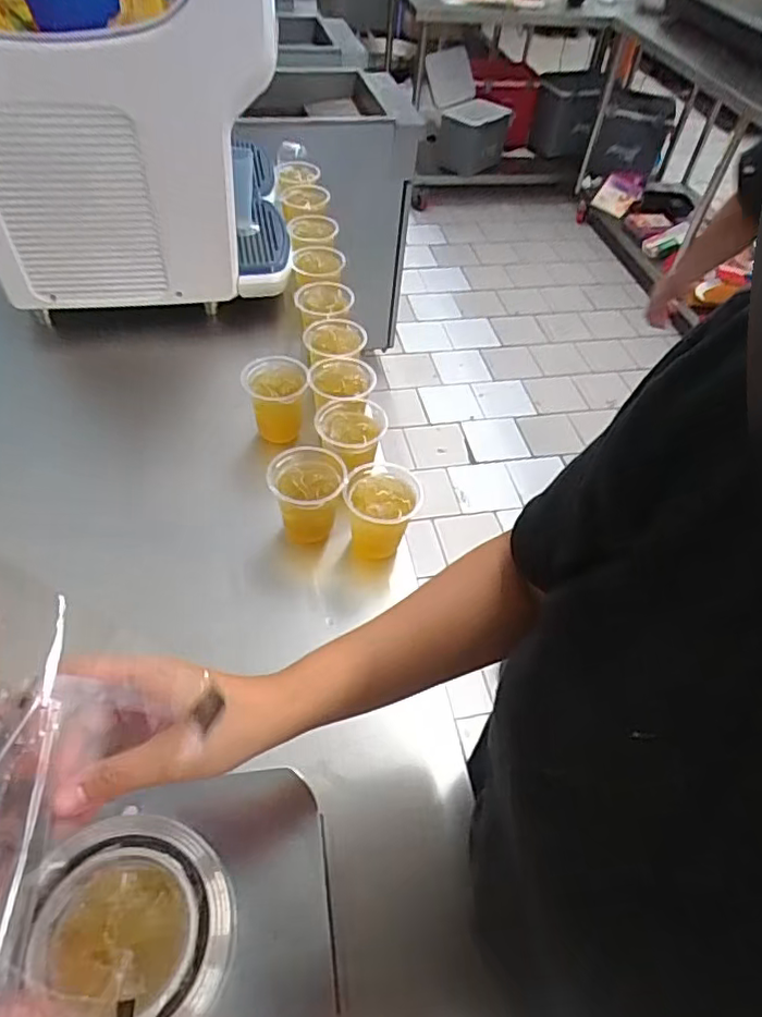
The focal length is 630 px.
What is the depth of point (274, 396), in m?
0.822
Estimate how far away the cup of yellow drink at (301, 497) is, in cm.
75.1
